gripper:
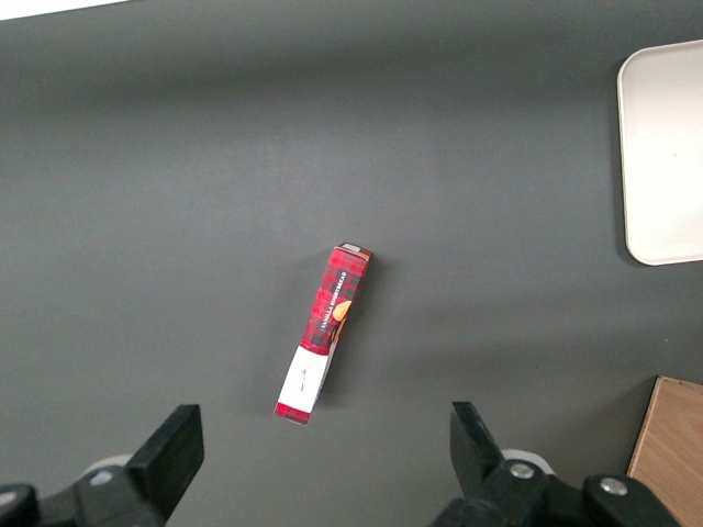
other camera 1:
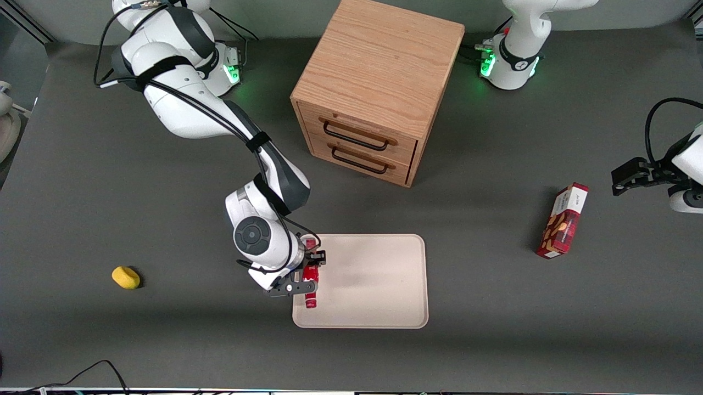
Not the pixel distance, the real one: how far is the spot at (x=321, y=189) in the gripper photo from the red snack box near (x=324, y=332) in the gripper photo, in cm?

18.8 centimeters

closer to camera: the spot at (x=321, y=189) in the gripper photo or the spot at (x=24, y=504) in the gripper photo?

The spot at (x=24, y=504) in the gripper photo

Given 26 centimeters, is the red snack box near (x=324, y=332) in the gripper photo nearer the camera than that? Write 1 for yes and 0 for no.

0

